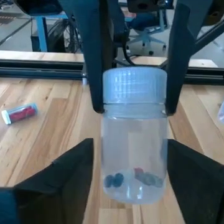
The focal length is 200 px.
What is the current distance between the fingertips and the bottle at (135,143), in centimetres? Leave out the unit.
1.7

